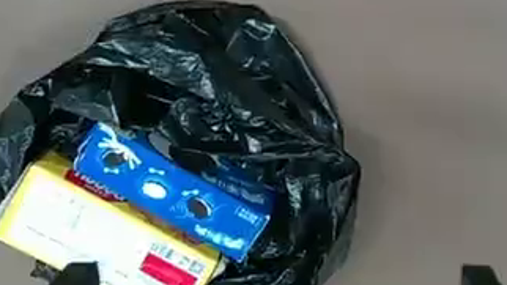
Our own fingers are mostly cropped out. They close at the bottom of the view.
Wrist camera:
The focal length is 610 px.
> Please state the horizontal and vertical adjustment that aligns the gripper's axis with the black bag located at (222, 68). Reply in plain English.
It needs 0.072 m to the left and 0.015 m up.
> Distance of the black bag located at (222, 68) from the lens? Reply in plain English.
0.488 m or so.
